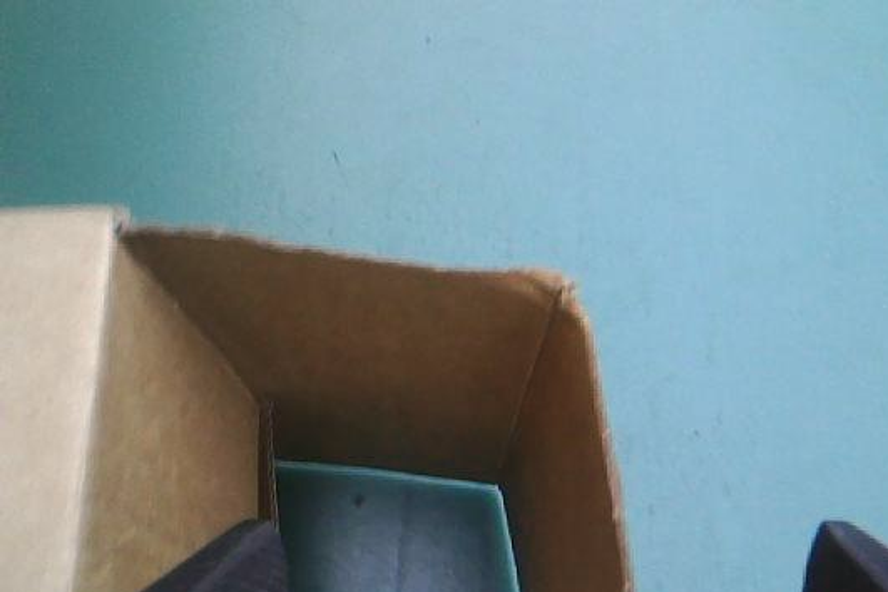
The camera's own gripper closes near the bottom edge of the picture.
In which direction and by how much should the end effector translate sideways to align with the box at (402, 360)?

left: 4.3 centimetres

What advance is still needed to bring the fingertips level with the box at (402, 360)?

13.9 centimetres

